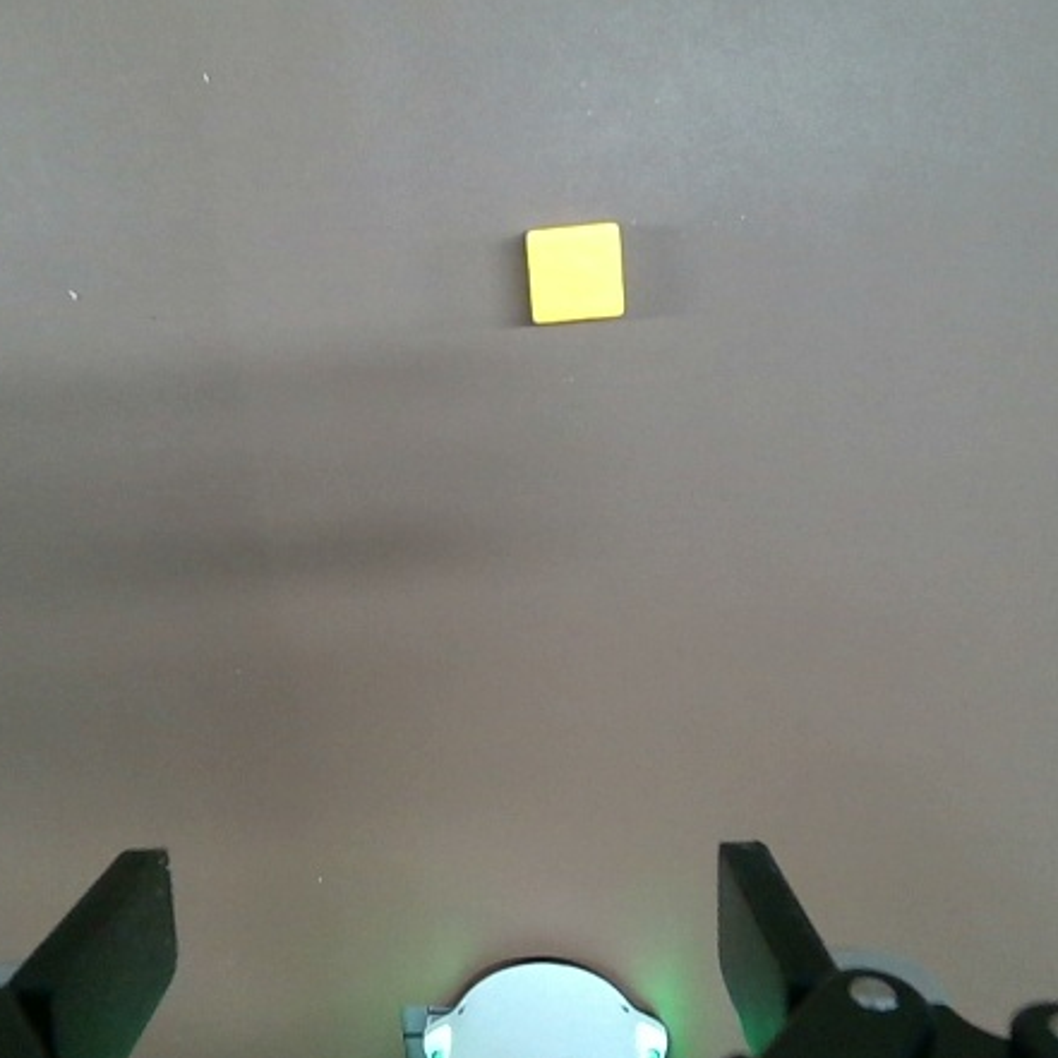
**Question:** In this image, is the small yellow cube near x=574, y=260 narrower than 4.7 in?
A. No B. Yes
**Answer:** B

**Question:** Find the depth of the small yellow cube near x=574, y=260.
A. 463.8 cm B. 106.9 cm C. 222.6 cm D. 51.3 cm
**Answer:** D

